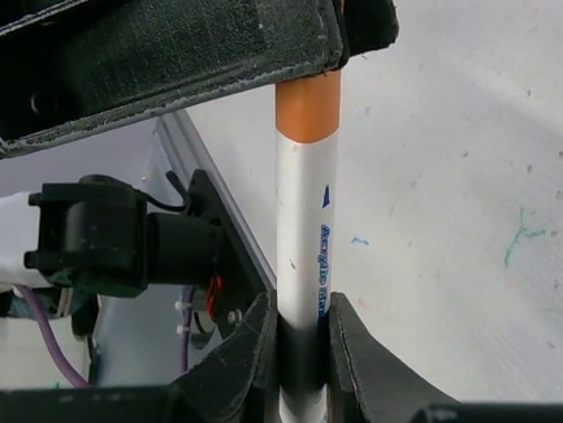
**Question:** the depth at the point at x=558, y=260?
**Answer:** 7.7 inches

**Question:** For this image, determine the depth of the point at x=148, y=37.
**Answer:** 3.8 inches

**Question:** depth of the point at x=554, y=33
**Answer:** 8.2 inches

